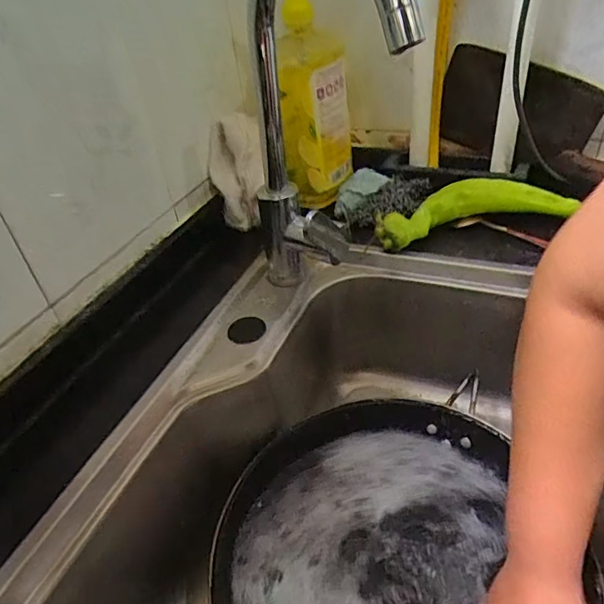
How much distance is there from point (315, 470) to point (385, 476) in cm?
7.4

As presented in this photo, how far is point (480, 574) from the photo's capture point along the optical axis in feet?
1.50

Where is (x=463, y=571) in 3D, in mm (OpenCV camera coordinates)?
(153, 254, 460)

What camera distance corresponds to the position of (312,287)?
0.56 meters

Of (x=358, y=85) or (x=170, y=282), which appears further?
(x=358, y=85)

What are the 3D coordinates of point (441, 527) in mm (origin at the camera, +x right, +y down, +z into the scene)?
(140, 226, 489)

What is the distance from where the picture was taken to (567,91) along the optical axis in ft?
1.90

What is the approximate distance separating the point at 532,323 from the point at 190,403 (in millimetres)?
297

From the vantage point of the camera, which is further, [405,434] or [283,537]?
[405,434]

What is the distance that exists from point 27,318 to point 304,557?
33.7 centimetres

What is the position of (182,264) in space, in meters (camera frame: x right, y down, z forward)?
(-0.146, -0.045, 0.596)

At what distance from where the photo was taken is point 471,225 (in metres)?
0.60

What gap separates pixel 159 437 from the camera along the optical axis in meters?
0.43

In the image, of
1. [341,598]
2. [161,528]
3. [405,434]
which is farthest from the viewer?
[405,434]

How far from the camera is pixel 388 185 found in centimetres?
64.9

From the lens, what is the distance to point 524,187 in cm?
59.4

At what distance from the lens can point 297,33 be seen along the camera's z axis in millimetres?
580

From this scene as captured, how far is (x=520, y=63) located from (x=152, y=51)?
0.44 m

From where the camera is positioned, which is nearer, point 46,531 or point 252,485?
point 46,531

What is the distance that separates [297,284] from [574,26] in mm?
423

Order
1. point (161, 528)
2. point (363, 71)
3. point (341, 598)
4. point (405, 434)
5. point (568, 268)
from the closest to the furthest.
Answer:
point (568, 268) < point (341, 598) < point (161, 528) < point (405, 434) < point (363, 71)

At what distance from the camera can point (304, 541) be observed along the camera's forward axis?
0.47m

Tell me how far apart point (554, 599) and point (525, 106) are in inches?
20.35
